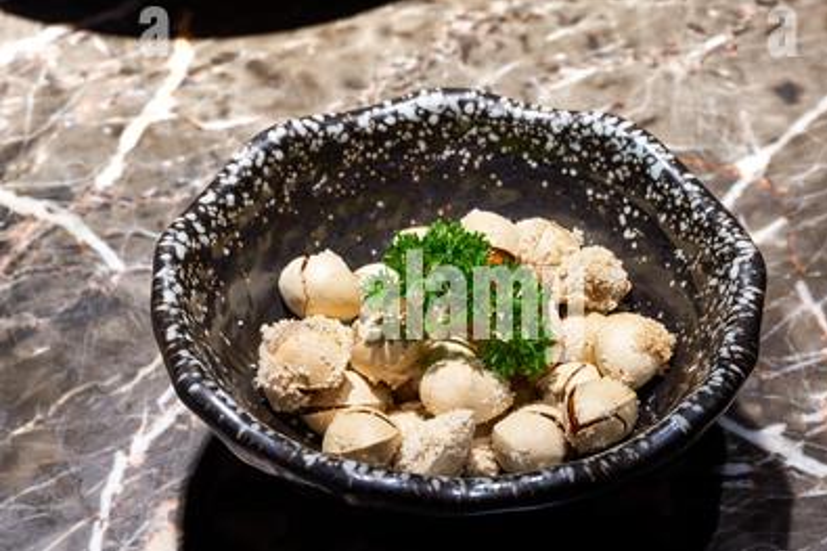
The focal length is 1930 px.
### how long is the black ceramic bowl near column 419, row 187
A. 427mm
B. 247mm
C. 143mm
D. 83mm
C

### How long is the parsley sprig near column 503, row 300, measured along its longest visible side?
A. 69mm
B. 41mm
B

### Roughly how far is the black ceramic bowl near column 419, row 187 from the parsley sprig near column 503, row 300 in the actual scene?
A. 298mm
B. 64mm
C. 138mm
D. 646mm
B

